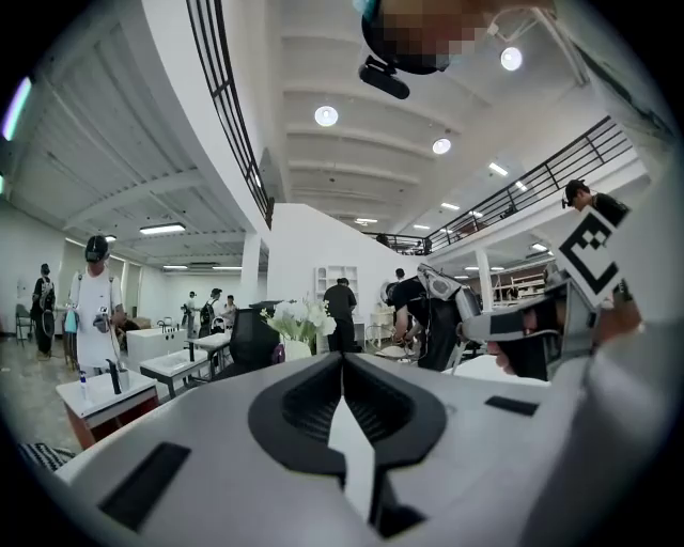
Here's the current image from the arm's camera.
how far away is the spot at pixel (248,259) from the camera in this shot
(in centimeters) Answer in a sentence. The camera sees the spot at pixel (248,259) at a depth of 282.7 cm.
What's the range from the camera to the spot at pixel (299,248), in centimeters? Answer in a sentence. The spot at pixel (299,248) sits 393.7 cm from the camera.
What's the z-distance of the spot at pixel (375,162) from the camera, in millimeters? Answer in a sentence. Looking through the camera, the spot at pixel (375,162) is about 5806 mm away.
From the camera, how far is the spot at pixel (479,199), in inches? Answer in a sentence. Looking through the camera, the spot at pixel (479,199) is about 244.3 in away.
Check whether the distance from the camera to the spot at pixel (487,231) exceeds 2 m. yes
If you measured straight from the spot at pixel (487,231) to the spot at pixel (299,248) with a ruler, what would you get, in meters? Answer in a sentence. In the real scene, the spot at pixel (487,231) and the spot at pixel (299,248) are separated by 5.342 m, point to point.
